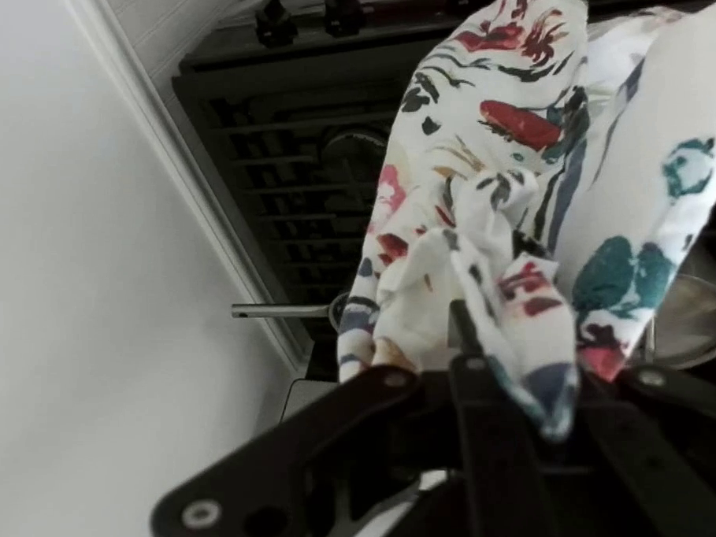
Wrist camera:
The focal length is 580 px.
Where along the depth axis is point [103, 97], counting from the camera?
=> ~74.6 cm
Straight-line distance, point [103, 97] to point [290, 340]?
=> ~55.4 cm
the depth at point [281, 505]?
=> ~8.8 cm
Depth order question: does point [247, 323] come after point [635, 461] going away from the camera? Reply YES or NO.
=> YES
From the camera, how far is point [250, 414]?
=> ~104.3 cm
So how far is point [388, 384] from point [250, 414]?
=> ~97.7 cm
